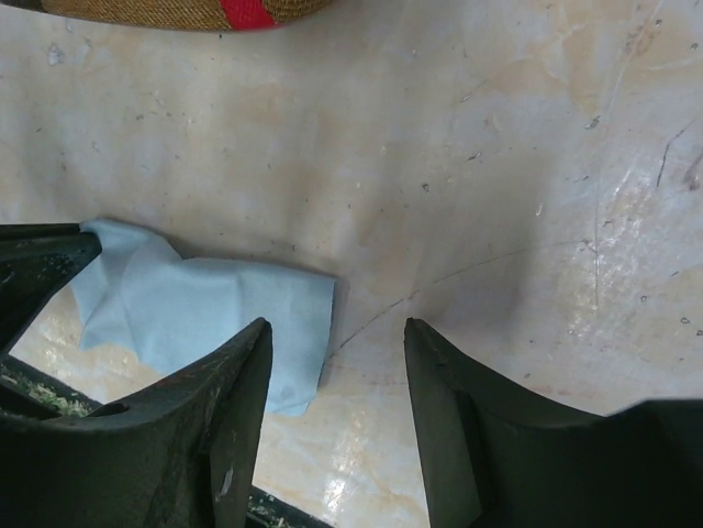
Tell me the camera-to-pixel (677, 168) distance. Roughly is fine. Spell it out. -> One hundred sixteen millimetres
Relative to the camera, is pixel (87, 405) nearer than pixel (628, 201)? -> No
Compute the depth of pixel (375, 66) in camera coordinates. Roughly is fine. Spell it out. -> One hundred thirty-six millimetres
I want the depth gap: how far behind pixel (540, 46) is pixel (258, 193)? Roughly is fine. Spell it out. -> Forty-two millimetres
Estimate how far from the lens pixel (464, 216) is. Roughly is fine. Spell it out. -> One hundred thirty-nine millimetres
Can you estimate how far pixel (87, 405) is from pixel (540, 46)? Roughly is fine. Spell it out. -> Two hundred sixty-eight millimetres
